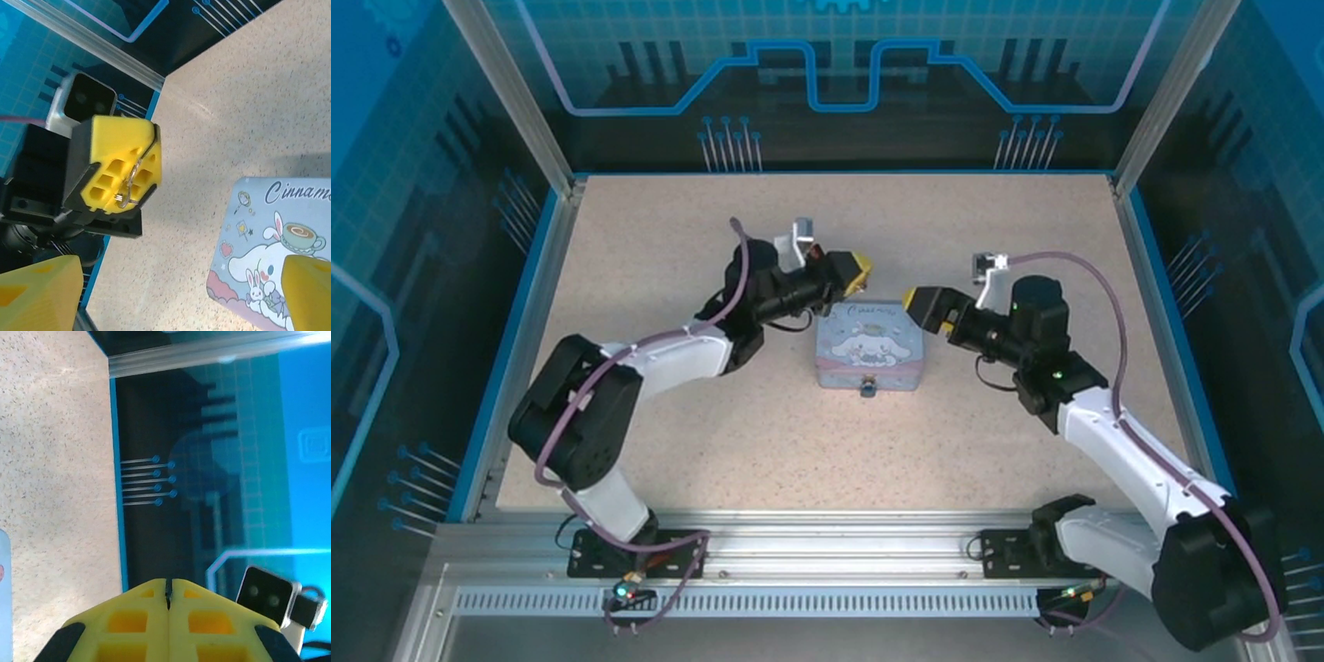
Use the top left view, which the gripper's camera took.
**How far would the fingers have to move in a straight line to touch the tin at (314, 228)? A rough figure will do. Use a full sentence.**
The gap between the jaw tips and the tin at (314, 228) is about 16 cm.

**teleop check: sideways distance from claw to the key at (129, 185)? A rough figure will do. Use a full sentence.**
The side-to-side move that centers the gripper on the key at (129, 185) is 3 cm to the left.

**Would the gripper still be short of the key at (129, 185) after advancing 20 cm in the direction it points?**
no

